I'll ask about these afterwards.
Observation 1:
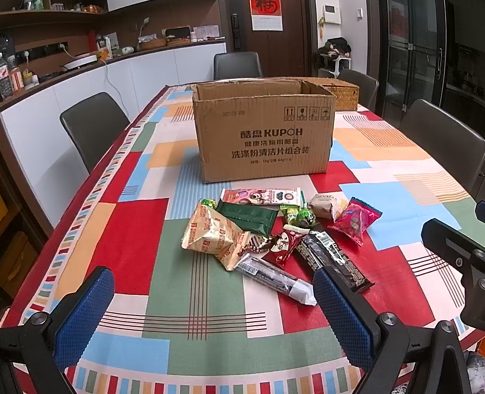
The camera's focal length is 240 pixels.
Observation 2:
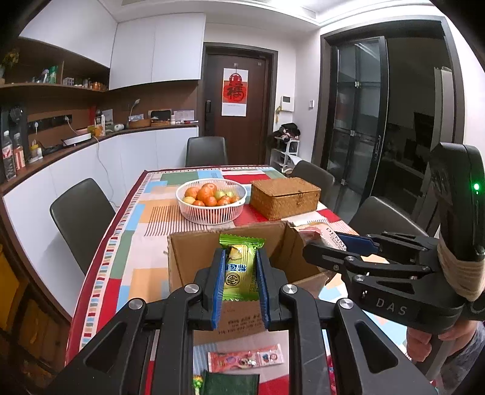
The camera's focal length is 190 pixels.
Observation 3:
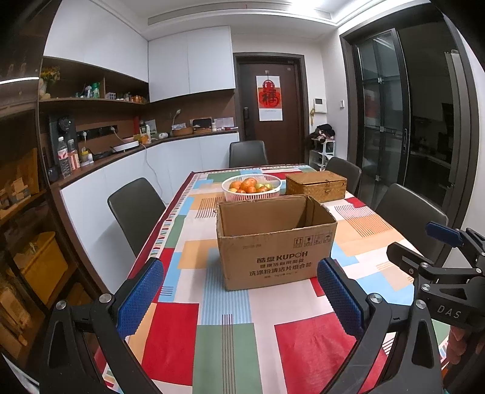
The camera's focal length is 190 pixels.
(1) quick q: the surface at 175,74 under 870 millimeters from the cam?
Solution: no
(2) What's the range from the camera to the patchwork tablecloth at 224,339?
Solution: 275 millimeters
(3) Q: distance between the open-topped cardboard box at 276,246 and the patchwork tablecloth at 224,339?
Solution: 200 millimeters
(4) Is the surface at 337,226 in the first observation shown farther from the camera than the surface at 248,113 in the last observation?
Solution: no
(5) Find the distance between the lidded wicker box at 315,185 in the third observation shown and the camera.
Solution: 697 millimeters
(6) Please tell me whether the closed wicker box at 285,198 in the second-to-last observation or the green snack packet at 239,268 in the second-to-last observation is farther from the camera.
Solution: the closed wicker box
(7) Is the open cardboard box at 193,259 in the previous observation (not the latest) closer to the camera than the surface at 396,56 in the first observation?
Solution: yes
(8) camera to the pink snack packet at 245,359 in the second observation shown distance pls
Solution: 232 millimeters
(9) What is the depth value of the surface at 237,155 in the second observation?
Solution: 2555 millimeters
